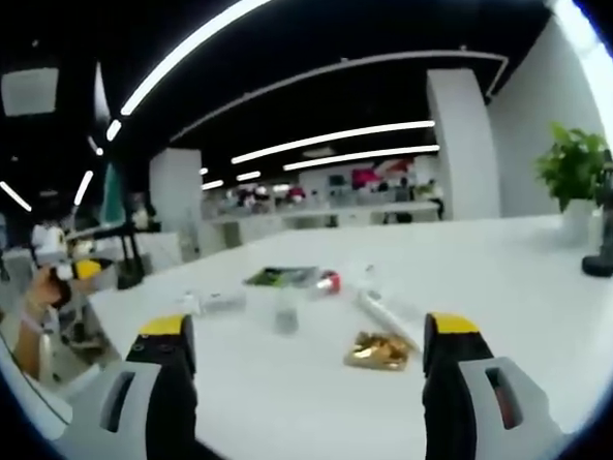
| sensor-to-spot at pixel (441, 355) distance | 0.064 m |
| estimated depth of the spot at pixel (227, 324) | 0.308 m |
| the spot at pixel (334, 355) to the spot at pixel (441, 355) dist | 0.184 m |
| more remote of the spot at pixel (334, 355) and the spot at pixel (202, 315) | The spot at pixel (202, 315) |
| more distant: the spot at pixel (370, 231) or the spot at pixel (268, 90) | The spot at pixel (268, 90) |
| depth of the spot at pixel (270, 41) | 1.804 m |
